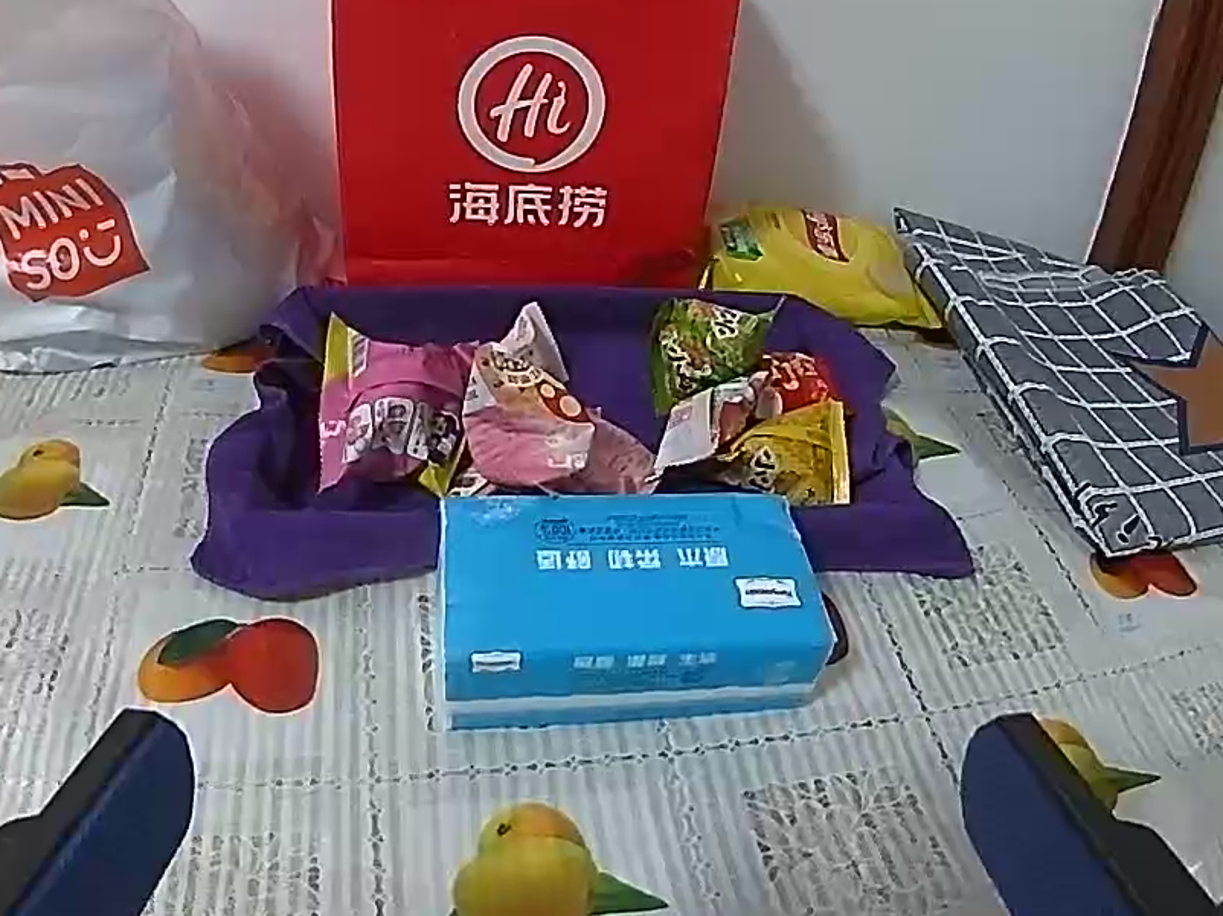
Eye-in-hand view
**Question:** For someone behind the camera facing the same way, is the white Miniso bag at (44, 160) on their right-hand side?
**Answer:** no

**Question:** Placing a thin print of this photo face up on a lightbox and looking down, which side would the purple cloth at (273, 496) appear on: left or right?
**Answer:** left

